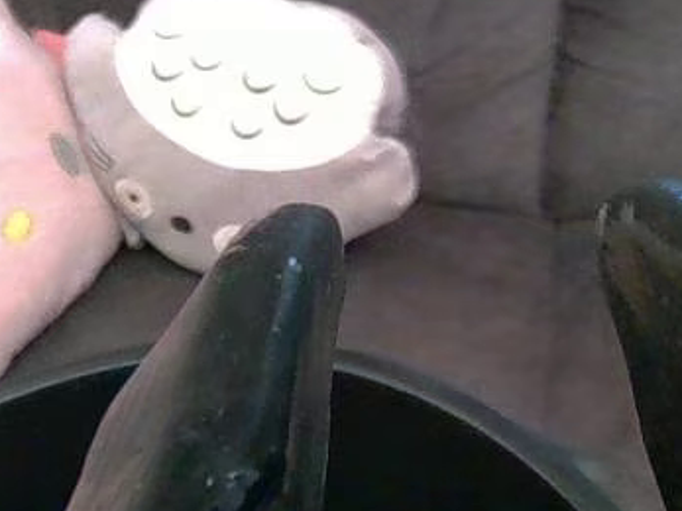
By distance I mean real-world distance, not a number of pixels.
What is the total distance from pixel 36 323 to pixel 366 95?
347mm

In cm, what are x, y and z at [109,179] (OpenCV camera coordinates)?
(-21.7, -7.2, 75.3)

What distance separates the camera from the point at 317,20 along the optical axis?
706mm

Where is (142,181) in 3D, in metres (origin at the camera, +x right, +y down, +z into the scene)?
(-0.181, -0.068, 0.730)

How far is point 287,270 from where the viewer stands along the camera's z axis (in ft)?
0.246

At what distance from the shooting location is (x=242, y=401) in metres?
0.061

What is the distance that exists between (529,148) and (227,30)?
36.3 cm

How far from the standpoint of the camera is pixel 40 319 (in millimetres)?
696

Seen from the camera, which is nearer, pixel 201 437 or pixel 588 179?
pixel 201 437

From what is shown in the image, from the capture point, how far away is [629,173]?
83.6 cm

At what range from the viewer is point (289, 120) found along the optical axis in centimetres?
68.6

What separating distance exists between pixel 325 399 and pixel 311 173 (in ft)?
2.041

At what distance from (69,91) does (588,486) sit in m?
0.663

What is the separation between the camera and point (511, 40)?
0.850 metres

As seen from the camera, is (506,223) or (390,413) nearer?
(390,413)

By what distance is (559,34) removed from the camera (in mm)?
846

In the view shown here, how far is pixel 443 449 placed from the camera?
0.931 ft

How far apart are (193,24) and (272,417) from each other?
69.9cm

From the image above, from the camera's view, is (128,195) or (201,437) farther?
(128,195)

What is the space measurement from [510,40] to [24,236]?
52.8cm

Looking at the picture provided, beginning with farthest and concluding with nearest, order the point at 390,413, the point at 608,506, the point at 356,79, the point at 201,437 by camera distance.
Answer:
1. the point at 356,79
2. the point at 390,413
3. the point at 608,506
4. the point at 201,437

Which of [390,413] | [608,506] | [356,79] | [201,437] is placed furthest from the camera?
[356,79]

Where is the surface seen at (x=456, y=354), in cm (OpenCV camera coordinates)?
(10.2, 8.6, 69.5)
